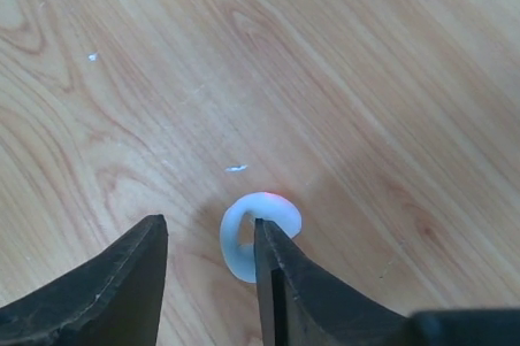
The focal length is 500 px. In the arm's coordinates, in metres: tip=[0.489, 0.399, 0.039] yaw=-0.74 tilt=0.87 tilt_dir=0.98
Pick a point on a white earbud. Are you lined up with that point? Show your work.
White earbud: pixel (262, 205)
Going straight down, the gripper lands at: (224, 220)
Offset right in the picture ≈ 0.013 m
Offset up in the picture ≈ 0.005 m
Picture right, in the arm's axes = (cos(yaw), sin(yaw)) = (cos(-0.74), sin(-0.74)) = (0.738, -0.674)
Picture up, in the arm's axes = (-sin(yaw), cos(yaw)) = (0.674, 0.738)
Move = offset right * picture right + offset up * picture up = 0.013 * (0.738, -0.674) + 0.005 * (0.674, 0.738) = (0.013, -0.005) m
New position = tip + move = (0.489, 0.399) + (0.013, -0.005) = (0.502, 0.394) m
Length of the move = sqrt(0.013^2 + (-0.005)^2) = 0.014 m
Lined up (within 0.02 m)? 0.014 < 0.02, so yes
